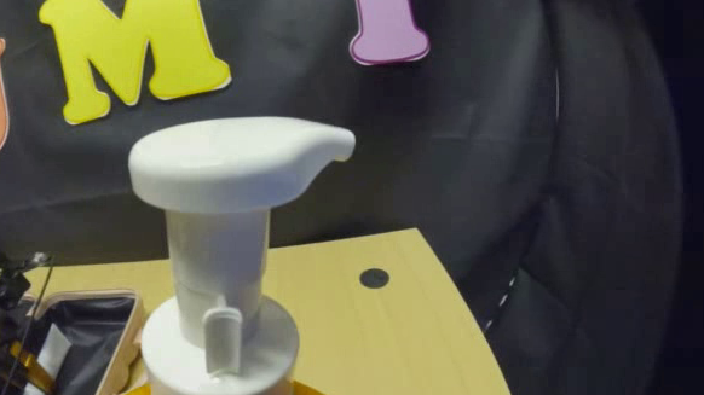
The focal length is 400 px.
Is there a white pump bottle in view? Yes
From this vantage point, how far off is the wooden table at (413,348)? (in mm) Roughly is fine. 536
What's the camera's distance to the point at (119,42)? (in mm) Roughly is fine. 571
What's the distance to the point at (56,38) from the camera position? (in mm) Roughly is fine. 542
